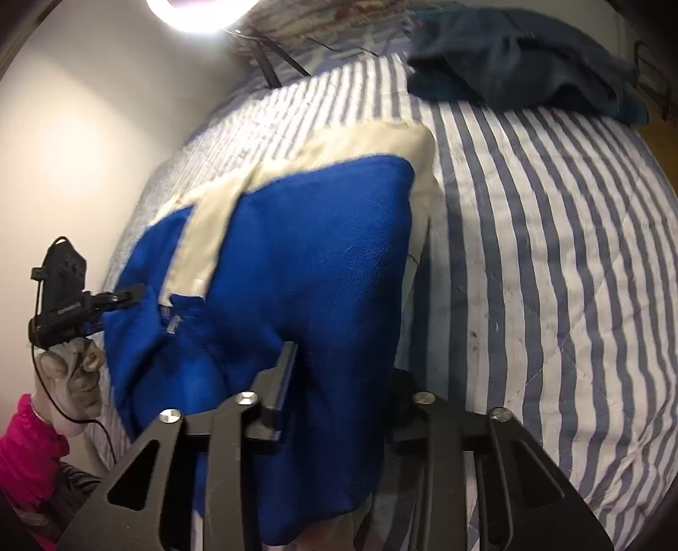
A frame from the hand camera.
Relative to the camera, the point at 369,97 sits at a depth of 27 cm.
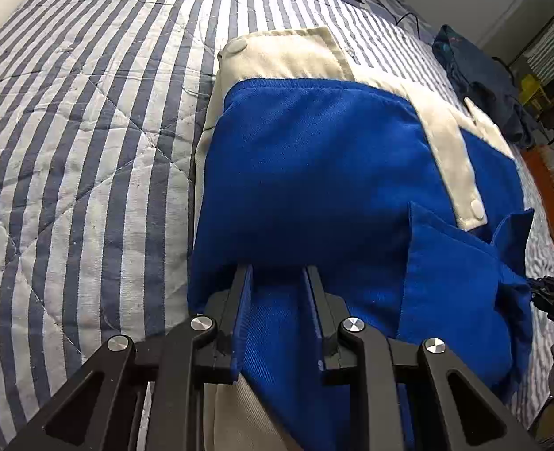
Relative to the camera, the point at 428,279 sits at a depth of 12 cm.
